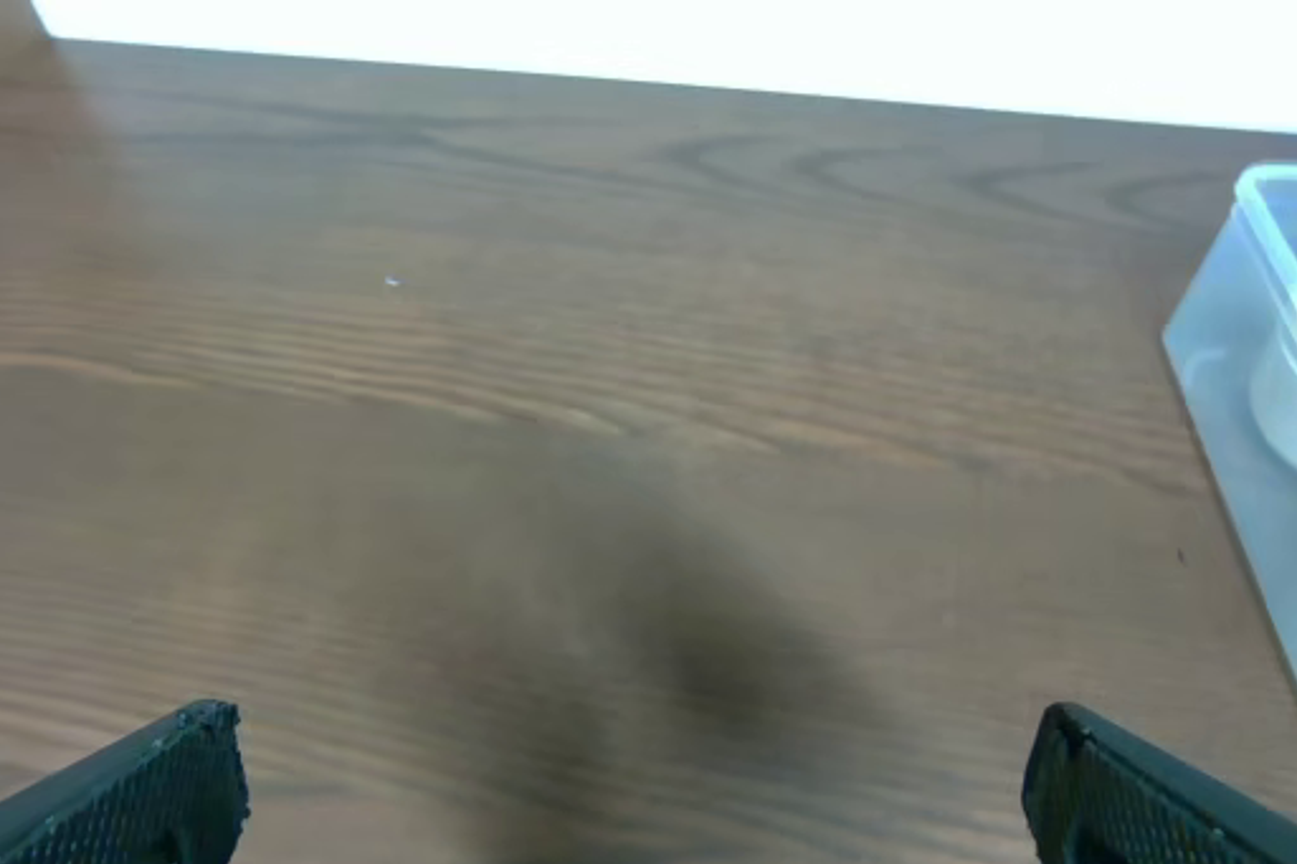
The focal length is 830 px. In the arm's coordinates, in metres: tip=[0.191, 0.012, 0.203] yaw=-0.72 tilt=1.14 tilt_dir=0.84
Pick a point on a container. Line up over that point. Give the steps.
Container: at (1295, 333)
Where the gripper would land: below the picture
Offset right in the picture ~ 0.267 m
Offset up in the picture ~ 0.206 m
Picture right, in the arm's axes = (cos(yaw), sin(yaw)) = (cos(-0.72), sin(-0.72)) = (0.752, -0.659)
Picture up, in the arm's axes = (-sin(yaw), cos(yaw)) = (0.659, 0.752)
Move = offset right * picture right + offset up * picture up = 0.267 * (0.752, -0.659) + 0.206 * (0.659, 0.752) = (0.337, -0.021) m
New position = tip + move = (0.191, 0.012) + (0.337, -0.021) = (0.528, -0.009) m
Length of the move = sqrt(0.337**2 + (-0.021)**2) = 0.338 m
Lined up to begin with (within 0.02 m)? 0.338 >= 0.02, so no
